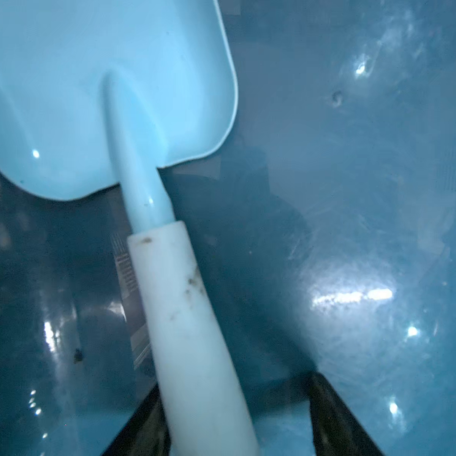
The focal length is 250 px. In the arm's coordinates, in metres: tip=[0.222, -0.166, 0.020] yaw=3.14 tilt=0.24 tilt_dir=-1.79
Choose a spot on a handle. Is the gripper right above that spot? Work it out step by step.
Handle: pixel (206, 409)
Spot straight below the gripper: (247, 365)
Gap right in the image ≈ -0.012 m
Gap up in the image ≈ 0.009 m (measured in the arm's xy plane; from this camera angle, the point appears below the landing spot)
Image right, in the arm's axes = (cos(yaw), sin(yaw)) = (cos(3.14), sin(3.14)) = (-1.000, 0.002)
Image up, in the arm's axes = (-sin(yaw), cos(yaw)) = (-0.002, -1.000)
Move = gap right · image right + gap up · image up = -0.012 · (-1.000, 0.002) + 0.009 · (-0.002, -1.000) = (0.012, -0.009) m
New position = tip + move = (0.222, -0.166) + (0.012, -0.009) = (0.234, -0.175) m
Distance to move = √(0.012² + (-0.009)²) = 0.015 m
Lined up (within 0.02 m)? 0.015 < 0.02, so yes
